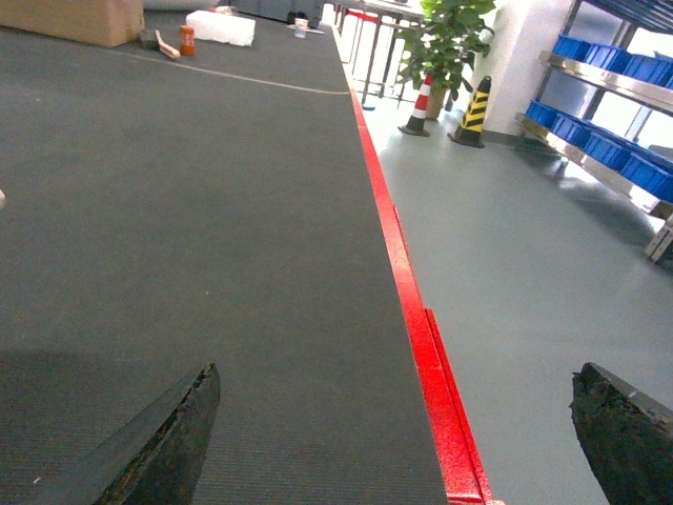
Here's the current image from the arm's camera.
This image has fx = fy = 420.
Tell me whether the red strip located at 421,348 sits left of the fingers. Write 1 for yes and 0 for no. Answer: 0
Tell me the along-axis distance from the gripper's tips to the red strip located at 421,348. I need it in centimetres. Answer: Around 26.6 centimetres forward.
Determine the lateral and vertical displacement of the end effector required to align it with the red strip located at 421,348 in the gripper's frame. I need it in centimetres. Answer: The gripper should go 6.8 centimetres right and 23.6 centimetres down.
